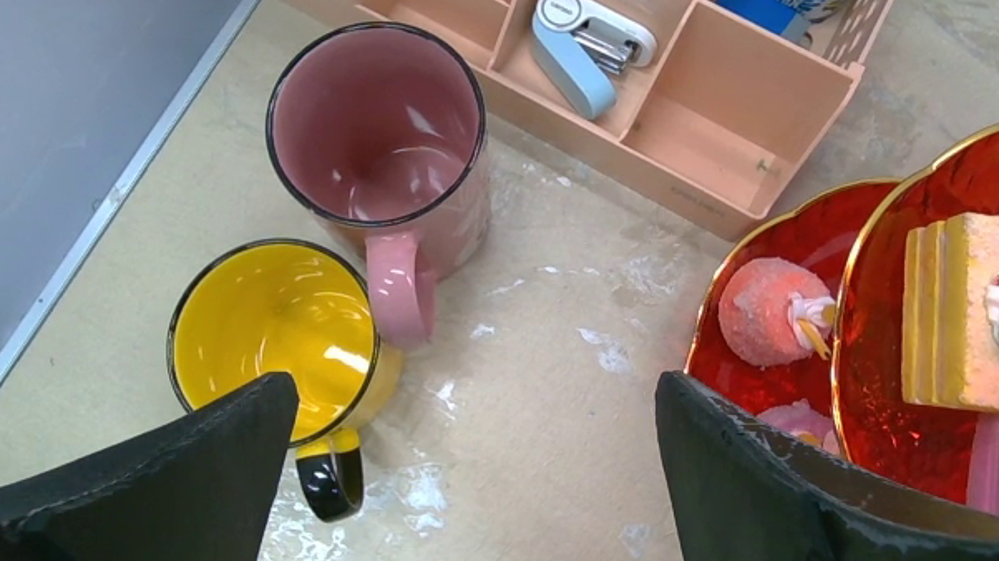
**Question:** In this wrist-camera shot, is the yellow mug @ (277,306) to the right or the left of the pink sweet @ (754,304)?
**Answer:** left

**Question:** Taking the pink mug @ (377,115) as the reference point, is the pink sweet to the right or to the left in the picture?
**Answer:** right

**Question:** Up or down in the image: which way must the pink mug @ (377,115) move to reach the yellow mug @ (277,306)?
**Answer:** down

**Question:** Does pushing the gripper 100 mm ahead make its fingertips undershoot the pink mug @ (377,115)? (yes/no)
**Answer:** yes

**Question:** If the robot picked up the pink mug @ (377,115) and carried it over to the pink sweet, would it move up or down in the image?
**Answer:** down

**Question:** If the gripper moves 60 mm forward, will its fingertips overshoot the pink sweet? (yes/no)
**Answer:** no

